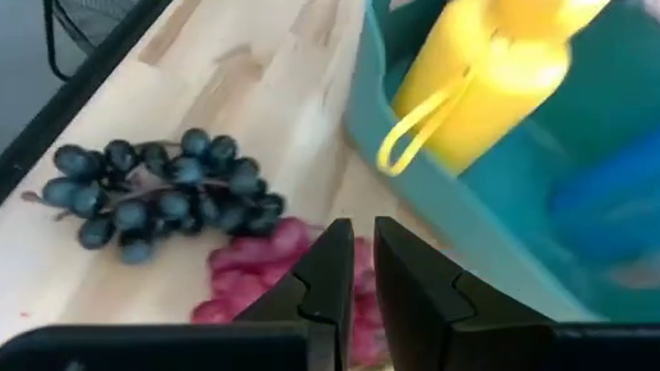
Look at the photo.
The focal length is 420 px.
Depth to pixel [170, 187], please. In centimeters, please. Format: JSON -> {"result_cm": 24.0}
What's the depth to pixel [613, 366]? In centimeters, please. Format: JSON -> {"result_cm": 3.7}
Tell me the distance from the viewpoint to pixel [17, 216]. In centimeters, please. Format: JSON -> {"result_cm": 24.8}
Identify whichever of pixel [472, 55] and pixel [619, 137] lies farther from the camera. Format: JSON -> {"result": "pixel [619, 137]"}
